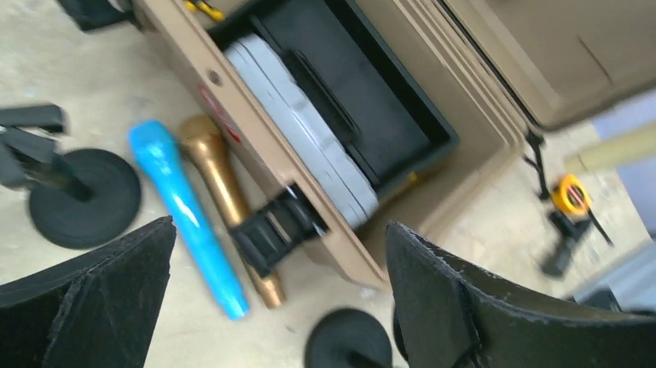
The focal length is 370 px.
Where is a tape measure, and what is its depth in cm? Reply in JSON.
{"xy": [569, 197], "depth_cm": 58.8}
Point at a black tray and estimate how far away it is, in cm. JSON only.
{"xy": [393, 131], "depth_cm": 45.6}
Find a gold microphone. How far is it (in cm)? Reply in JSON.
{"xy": [202, 141], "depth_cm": 40.8}
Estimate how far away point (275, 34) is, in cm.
46.3
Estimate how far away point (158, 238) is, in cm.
12.6
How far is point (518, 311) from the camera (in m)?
0.062
